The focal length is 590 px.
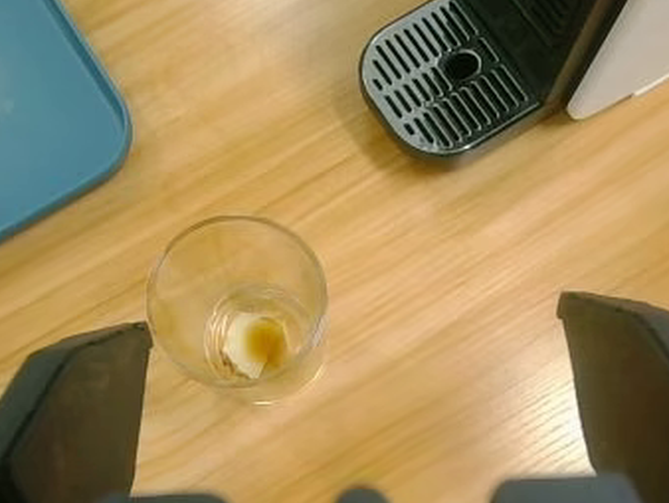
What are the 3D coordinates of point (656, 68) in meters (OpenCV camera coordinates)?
(0.171, -0.095, 0.334)

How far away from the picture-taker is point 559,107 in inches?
13.45

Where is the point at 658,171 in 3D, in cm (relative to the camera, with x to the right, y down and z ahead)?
(18.0, -4.3, 33.9)

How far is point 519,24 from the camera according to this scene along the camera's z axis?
0.314 meters

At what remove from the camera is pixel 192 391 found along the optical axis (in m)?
0.299

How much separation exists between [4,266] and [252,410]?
0.157 meters

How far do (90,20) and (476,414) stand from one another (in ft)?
1.041

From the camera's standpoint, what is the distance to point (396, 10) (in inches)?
14.88

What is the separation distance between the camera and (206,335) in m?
0.307

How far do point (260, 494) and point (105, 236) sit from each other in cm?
16.3

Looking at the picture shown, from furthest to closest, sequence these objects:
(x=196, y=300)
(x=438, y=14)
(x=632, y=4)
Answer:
1. (x=438, y=14)
2. (x=196, y=300)
3. (x=632, y=4)

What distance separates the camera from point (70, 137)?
0.350m

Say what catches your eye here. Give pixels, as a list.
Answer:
- clear glass (238, 305)

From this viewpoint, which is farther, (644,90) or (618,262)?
(644,90)

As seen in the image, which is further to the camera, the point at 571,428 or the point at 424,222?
the point at 424,222

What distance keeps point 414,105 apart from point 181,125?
13.1 centimetres

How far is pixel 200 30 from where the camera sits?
0.375 meters

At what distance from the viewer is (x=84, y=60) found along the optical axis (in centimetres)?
36.4
